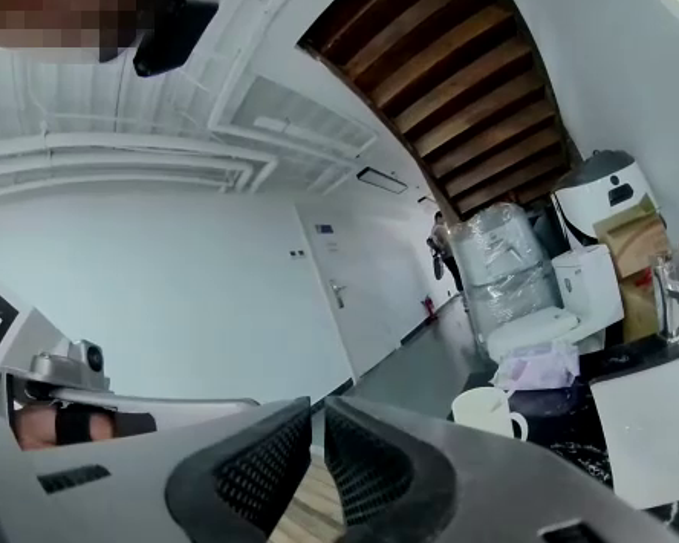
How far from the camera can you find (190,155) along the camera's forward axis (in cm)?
154.2

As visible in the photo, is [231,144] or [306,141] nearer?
[231,144]

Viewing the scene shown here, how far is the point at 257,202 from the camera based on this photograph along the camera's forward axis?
2287 millimetres

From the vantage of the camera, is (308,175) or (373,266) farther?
(373,266)

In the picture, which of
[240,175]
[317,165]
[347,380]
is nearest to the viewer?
[240,175]

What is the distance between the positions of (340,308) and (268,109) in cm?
215.9

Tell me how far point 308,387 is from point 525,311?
1.84 m

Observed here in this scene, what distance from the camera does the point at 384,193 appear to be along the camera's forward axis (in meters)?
4.45

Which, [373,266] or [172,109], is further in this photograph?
[373,266]

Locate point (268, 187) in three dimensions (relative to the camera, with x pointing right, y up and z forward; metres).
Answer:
(-0.792, 0.963, 2.462)

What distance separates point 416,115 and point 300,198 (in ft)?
5.30

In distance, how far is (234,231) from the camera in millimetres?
1989

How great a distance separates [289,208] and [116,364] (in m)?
2.22

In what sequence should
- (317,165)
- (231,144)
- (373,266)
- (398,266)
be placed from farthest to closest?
(398,266), (373,266), (317,165), (231,144)

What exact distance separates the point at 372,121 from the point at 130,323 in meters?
2.78

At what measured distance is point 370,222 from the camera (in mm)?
3738

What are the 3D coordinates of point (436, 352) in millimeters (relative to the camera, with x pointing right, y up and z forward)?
(1119, -911, 2472)

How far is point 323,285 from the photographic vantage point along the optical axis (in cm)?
255.9

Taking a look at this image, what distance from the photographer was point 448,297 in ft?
17.11

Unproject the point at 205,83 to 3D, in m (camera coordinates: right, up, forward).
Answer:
(-0.919, 1.373, 1.236)

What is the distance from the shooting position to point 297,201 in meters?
2.72

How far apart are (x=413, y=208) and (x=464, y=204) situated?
3.08 metres

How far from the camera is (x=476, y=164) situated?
2.02m
